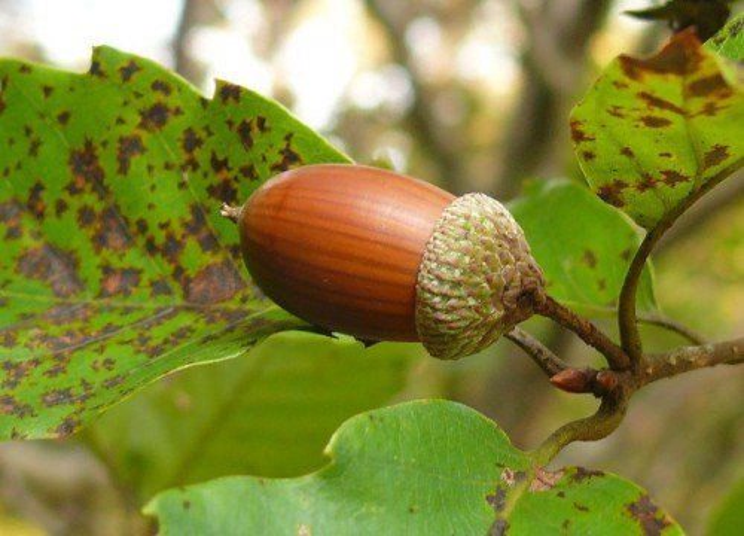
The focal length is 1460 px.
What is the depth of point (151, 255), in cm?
12.7
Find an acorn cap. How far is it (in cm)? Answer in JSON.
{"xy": [473, 279], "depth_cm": 11.3}
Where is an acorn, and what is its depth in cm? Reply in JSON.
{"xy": [389, 256], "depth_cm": 10.9}
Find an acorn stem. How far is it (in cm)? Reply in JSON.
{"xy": [584, 332], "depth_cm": 10.9}
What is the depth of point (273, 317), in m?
0.121
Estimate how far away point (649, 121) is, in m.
0.103
